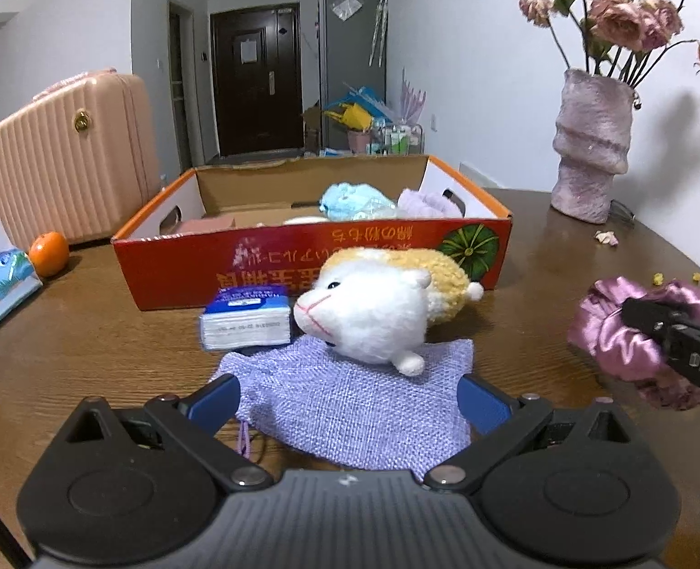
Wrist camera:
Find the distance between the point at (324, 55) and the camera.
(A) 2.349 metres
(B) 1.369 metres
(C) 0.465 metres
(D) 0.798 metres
(A)
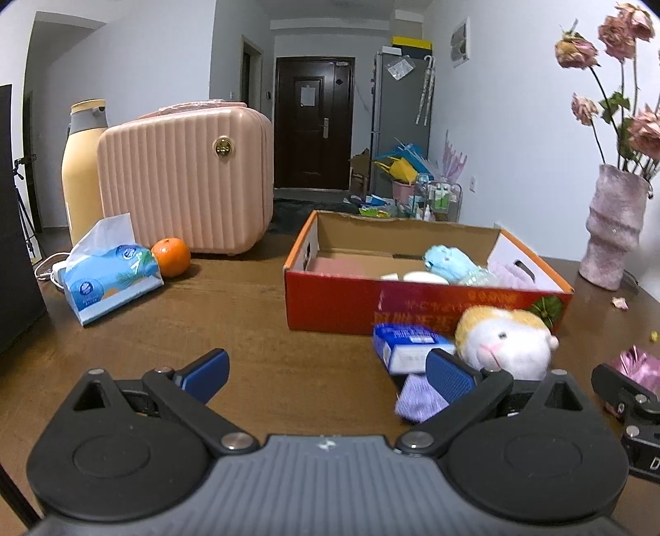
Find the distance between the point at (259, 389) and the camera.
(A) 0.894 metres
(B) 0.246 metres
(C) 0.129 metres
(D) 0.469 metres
(B)
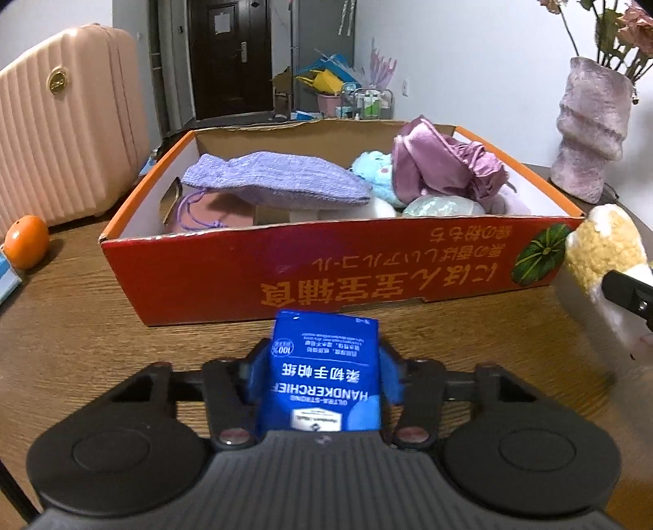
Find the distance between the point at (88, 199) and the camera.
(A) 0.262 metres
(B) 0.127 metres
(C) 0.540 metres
(A)
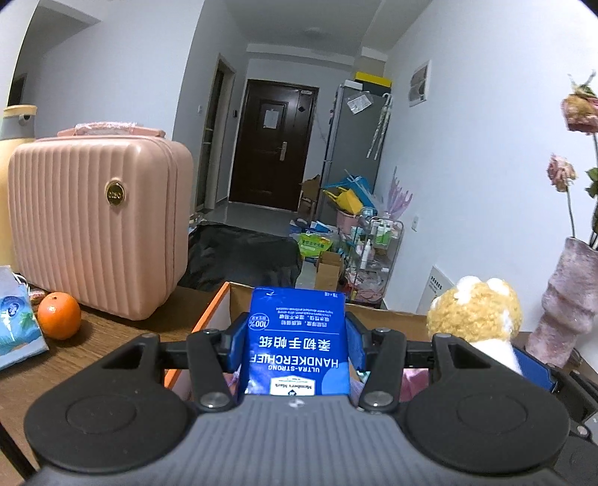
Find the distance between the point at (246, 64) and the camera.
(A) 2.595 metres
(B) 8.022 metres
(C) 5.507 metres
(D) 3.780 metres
(D)
